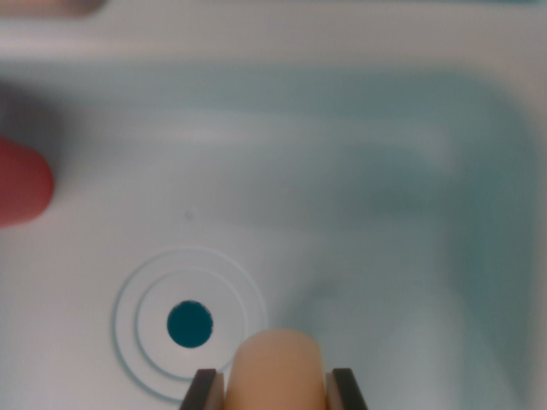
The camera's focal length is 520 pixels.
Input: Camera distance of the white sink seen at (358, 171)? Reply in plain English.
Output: The distance from the camera to the white sink seen at (358, 171) comes out to 197 millimetres.
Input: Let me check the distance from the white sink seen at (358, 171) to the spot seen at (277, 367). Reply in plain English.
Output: The white sink seen at (358, 171) and the spot seen at (277, 367) sit about 84 millimetres from each other.
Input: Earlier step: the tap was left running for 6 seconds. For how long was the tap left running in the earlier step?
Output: The tap was left running for 6 seconds.
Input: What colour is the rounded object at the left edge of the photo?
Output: The rounded object at the left edge is red.
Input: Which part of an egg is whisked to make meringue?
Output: The egg white.
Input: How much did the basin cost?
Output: Can't tell from the photo.
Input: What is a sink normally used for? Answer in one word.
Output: Washing
